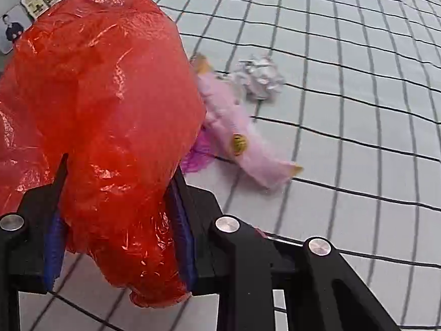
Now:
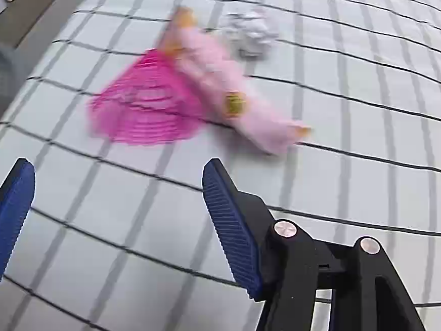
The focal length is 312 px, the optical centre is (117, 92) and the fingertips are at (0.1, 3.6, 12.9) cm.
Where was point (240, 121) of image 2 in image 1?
[243, 159]
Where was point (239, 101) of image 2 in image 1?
[243, 142]
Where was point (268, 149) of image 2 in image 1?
[265, 184]
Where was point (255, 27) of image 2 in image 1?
[263, 74]
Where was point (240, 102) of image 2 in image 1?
[244, 143]
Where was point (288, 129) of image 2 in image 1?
[282, 167]
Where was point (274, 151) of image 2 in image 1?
[271, 186]
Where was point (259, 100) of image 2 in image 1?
[260, 141]
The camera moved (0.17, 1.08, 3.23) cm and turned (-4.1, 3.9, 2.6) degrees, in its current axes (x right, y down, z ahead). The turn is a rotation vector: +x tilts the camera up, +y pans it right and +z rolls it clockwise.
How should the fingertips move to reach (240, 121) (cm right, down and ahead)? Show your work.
In image 1: (243, 159)
Lens distortion: too large to triangulate
Depth by eye ≈ 16.2 cm
Right of the camera ≈ 6.8 cm
Down from the camera ≈ 1.6 cm
Offset = (right, down, depth) − fingertips = (6.8, 1.6, 16.2) − (0.1, 3.6, 12.9) = (6.7, -2.0, 3.3) cm
Is that point where the fingertips would close? no
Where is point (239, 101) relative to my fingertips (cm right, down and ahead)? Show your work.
In image 1: (243, 142)
Lens distortion: too large to triangulate
Depth by eye ≈ 16.5 cm
Right of the camera ≈ 6.9 cm
Down from the camera ≈ 0.5 cm
Offset = (right, down, depth) − fingertips = (6.9, 0.5, 16.5) − (0.1, 3.6, 12.9) = (6.8, -3.1, 3.6) cm
Is that point where the fingertips would close? no
